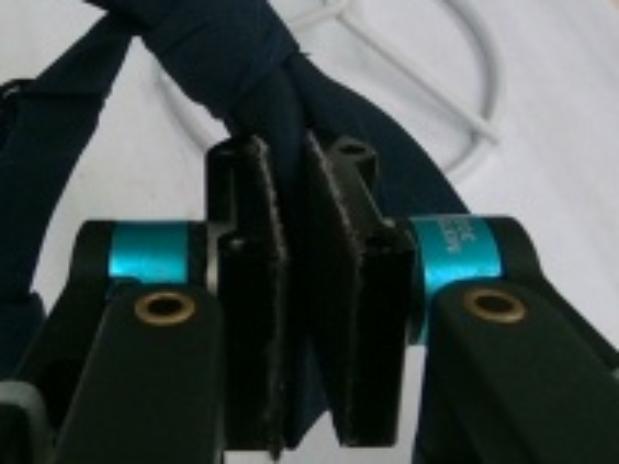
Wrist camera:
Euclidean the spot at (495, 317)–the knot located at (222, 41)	0.048 m
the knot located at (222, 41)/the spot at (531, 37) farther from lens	the spot at (531, 37)
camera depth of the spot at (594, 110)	0.297 m
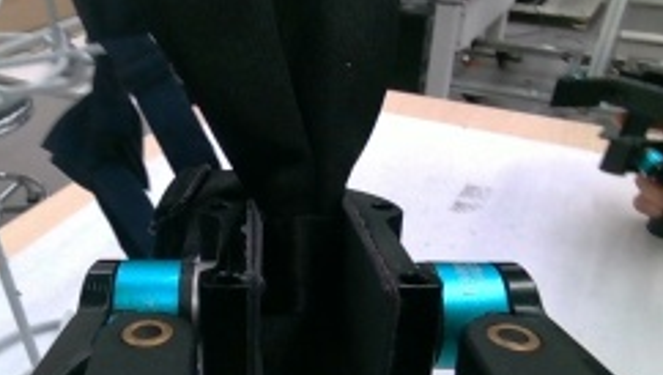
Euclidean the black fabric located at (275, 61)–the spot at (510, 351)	0.052 m
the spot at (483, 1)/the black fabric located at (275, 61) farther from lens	the spot at (483, 1)
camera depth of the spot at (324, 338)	0.097 m
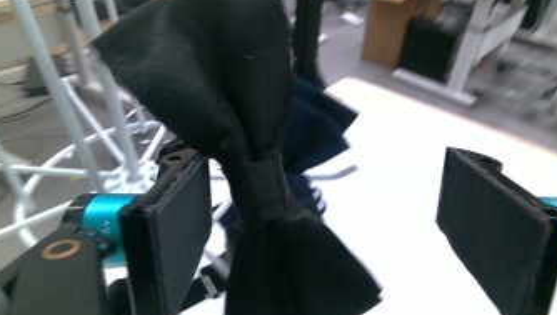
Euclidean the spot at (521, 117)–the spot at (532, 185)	1.696 m
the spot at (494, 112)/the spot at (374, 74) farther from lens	the spot at (374, 74)
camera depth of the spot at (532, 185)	0.498 m
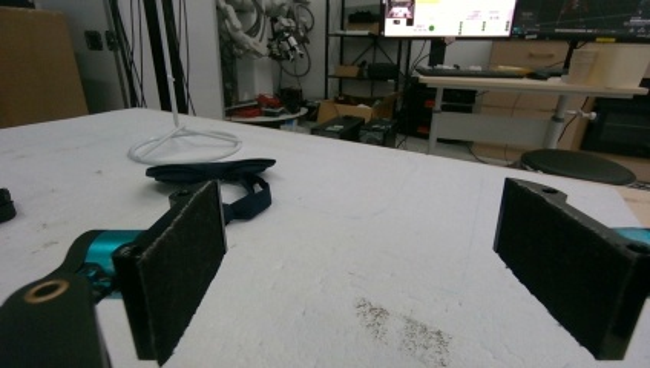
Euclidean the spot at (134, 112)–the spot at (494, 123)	1.667 m
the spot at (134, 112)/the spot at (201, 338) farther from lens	the spot at (134, 112)
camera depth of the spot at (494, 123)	1.728 m
